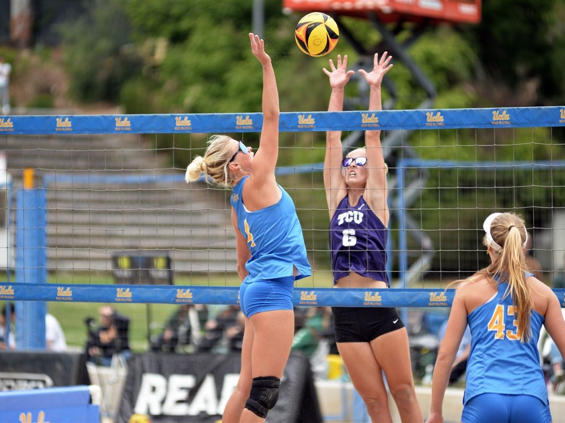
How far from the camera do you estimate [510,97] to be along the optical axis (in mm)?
52667

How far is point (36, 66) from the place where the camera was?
207ft

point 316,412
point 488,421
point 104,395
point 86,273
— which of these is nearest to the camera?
point 488,421

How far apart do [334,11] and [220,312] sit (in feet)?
22.2

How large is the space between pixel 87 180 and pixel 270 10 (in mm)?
33722

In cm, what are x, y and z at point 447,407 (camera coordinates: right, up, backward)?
(187, -222, -1736)

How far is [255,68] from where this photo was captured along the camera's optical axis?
48.8m

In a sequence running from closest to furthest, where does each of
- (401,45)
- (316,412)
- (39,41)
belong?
(316,412) → (401,45) → (39,41)

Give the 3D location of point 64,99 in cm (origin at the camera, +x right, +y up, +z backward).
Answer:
(-866, 445, -6097)

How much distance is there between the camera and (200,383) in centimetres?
1605

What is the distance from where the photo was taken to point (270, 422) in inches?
560

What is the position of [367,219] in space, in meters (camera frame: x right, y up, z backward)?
(0.61, -0.05, -10.97)

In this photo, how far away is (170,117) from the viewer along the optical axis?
1168cm

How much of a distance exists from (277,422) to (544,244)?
20.5 m

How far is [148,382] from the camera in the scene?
16.3m

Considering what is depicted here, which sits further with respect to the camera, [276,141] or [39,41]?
[39,41]

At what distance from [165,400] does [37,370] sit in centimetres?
147

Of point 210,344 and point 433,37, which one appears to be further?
point 433,37

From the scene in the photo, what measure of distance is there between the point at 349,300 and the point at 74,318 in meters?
21.3

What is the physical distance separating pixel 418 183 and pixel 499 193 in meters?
5.27

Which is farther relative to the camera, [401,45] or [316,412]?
[401,45]

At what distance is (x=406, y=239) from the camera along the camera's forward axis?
2898 centimetres

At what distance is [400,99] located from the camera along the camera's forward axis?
139 feet
